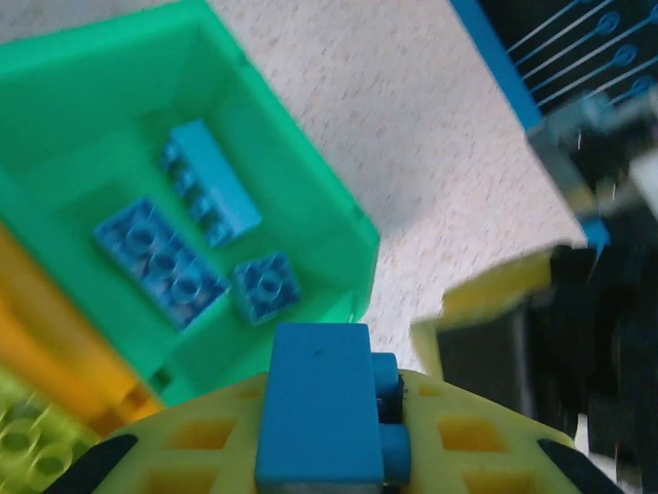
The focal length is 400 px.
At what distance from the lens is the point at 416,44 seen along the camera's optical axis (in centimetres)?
38.2

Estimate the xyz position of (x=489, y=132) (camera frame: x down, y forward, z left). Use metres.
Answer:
(-0.117, 0.408, -0.165)

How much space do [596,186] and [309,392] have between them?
0.116 metres

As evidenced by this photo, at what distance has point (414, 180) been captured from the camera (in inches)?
13.22

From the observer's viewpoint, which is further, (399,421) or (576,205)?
(576,205)

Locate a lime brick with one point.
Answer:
(26,444)

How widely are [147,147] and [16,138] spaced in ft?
0.223

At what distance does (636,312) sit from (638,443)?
38 millimetres

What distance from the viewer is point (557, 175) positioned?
135 millimetres

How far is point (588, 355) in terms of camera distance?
0.424 ft

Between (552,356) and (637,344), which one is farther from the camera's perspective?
(552,356)

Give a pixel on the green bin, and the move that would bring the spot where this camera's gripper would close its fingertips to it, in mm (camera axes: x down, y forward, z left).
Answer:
(309, 175), offset (-69, 102, 10)

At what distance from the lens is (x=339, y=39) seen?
13.05 inches

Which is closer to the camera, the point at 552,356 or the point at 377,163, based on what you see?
the point at 552,356

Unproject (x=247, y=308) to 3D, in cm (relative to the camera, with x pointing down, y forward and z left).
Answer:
(3.3, 21.4, 4.4)

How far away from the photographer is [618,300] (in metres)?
0.135

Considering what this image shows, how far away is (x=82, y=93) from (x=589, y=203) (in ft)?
0.661

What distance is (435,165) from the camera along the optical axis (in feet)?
1.159

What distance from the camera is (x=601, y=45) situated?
414 millimetres
